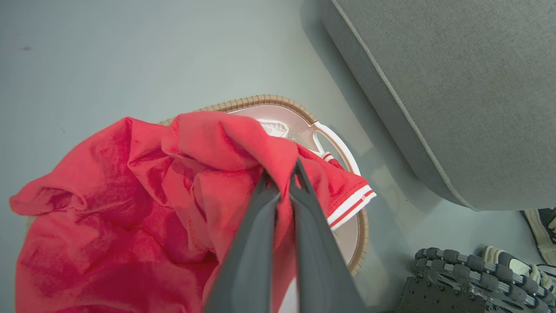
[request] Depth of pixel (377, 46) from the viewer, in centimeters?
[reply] roughly 36.2 cm
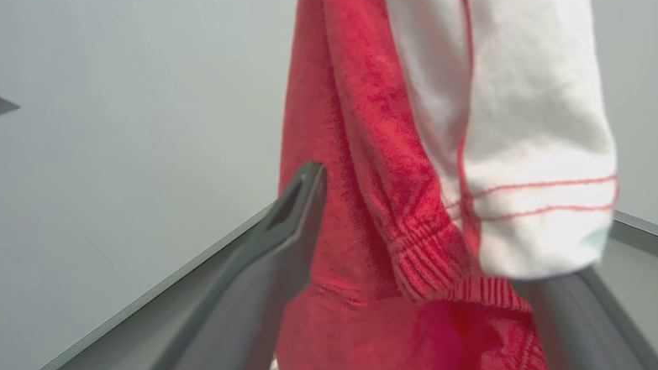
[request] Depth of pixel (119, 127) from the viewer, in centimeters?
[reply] roughly 51.4 cm
